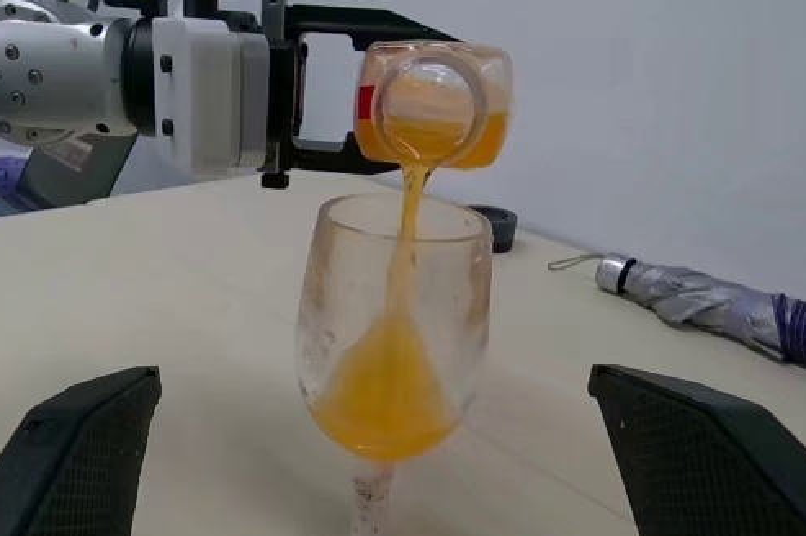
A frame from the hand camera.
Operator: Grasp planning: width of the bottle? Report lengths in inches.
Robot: 2.0 inches
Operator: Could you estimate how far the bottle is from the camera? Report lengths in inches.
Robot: 8.3 inches
